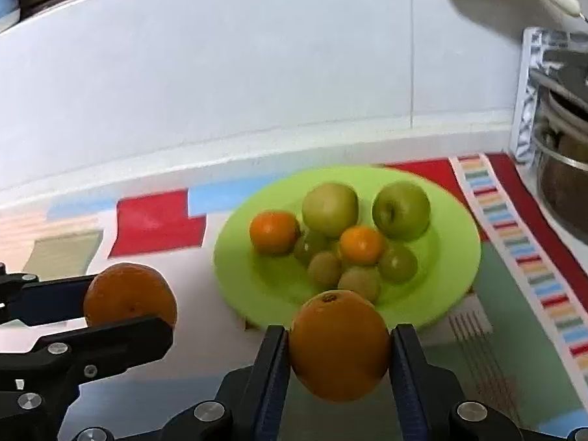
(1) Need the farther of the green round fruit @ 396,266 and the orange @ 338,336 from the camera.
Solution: The green round fruit.
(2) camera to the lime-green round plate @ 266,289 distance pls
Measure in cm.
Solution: 29.7 centimetres.
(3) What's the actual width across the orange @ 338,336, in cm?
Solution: 3.1 centimetres.
